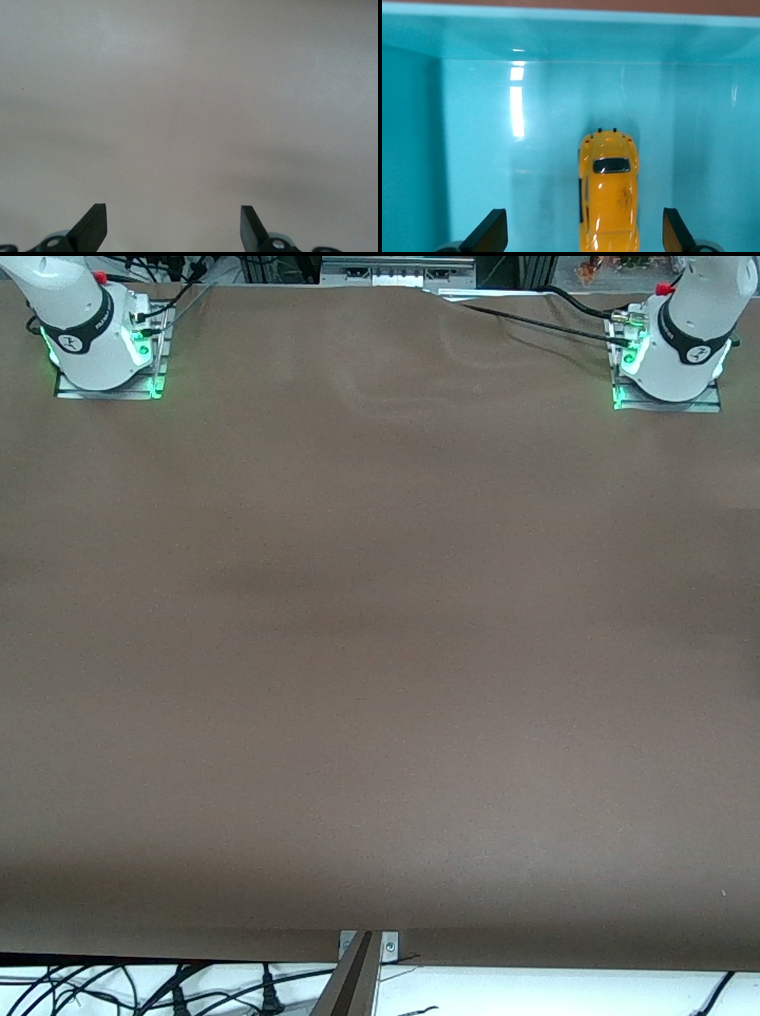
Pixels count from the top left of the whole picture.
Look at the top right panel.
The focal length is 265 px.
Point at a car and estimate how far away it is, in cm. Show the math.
Position in the image: (609, 196)
Endpoints: (579, 197), (637, 197)
Size in pixels = 637 - 579 = 58 px
Actual size: about 3.8 cm
Distance = focal length * actual size / size in pixels = 265 * 3.8 / 58 = 17.4 cm
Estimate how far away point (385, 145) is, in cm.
15.8
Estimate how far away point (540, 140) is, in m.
0.204
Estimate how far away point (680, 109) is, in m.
0.212
